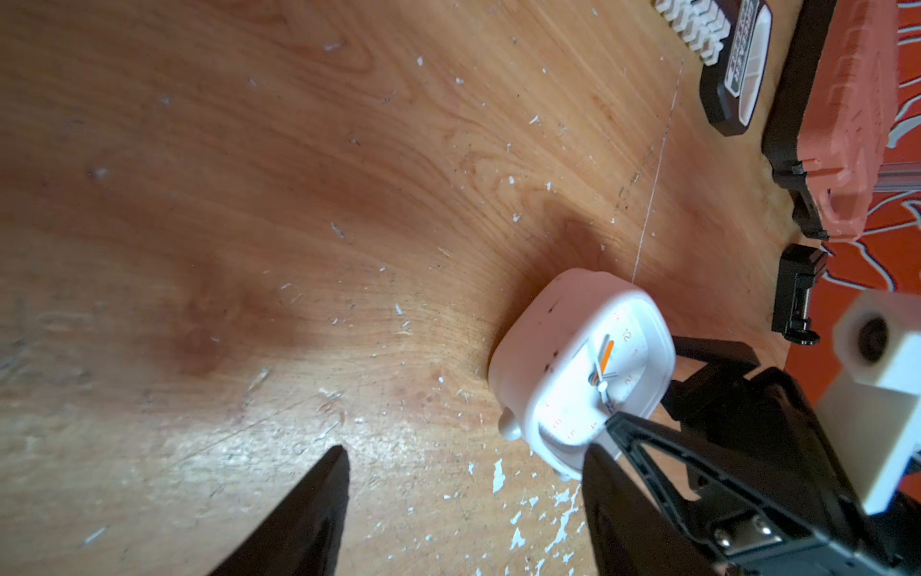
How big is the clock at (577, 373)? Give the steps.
Physical span: about 8.7 cm
Endpoints: (529, 444), (637, 288)
Span in pixels = sqrt((637 - 529)^2 + (444 - 288)^2) = 190 px
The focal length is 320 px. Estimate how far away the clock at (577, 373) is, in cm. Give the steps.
Depth = focal length * physical span / span in pixels = 320 * 8.7 / 190 = 14.7 cm
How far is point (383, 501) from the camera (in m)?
0.149
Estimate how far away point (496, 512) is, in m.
0.194
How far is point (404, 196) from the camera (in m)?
0.131
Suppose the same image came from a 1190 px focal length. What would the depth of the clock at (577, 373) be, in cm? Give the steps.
Depth = focal length * physical span / span in pixels = 1190 * 8.7 / 190 = 54.5 cm
